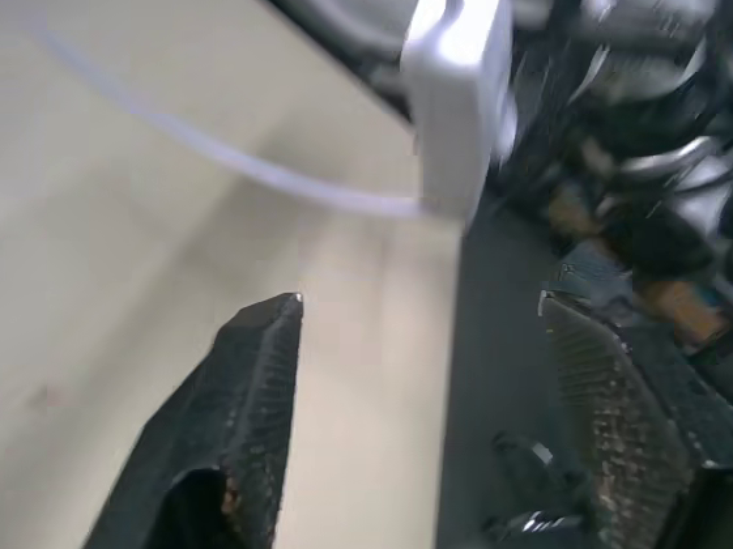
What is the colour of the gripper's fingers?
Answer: Black or dark grey
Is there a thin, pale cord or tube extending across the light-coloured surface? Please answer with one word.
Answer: Yes
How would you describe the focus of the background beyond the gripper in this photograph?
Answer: The background appears noticeably blurred and out of focus.
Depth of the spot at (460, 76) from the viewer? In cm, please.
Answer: 9.3 centimeters
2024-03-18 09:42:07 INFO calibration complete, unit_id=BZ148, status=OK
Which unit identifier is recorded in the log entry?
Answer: The unit identifier recorded in the log entry is BZ148.
